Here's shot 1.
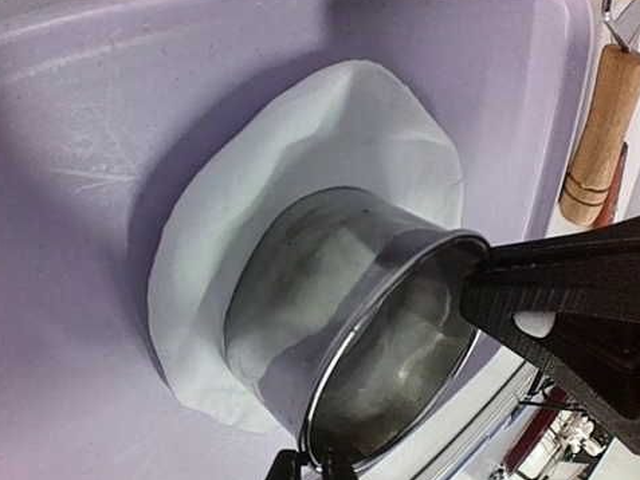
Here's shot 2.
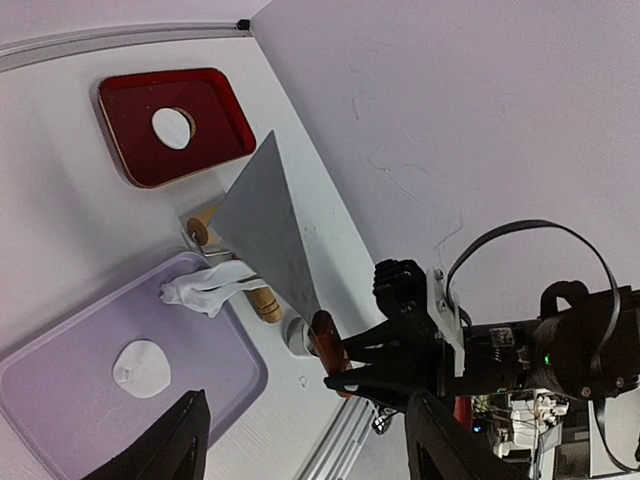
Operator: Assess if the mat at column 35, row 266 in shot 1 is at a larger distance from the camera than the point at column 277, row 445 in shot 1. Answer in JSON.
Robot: {"value": false}
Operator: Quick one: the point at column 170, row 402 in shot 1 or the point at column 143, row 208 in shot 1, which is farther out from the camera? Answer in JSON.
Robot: {"value": "point at column 170, row 402 in shot 1"}
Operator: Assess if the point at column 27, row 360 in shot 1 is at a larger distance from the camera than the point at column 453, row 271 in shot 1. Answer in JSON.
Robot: {"value": false}
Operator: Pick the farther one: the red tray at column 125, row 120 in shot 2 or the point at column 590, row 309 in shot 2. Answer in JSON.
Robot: {"value": "red tray at column 125, row 120 in shot 2"}
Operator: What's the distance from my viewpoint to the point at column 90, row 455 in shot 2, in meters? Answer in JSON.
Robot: {"value_m": 0.249}
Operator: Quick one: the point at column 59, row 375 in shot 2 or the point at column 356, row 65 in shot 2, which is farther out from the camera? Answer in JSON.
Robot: {"value": "point at column 356, row 65 in shot 2"}
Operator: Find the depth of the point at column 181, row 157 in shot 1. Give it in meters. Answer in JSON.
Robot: {"value_m": 0.086}
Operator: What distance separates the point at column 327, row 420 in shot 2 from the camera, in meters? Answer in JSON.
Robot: {"value_m": 0.531}
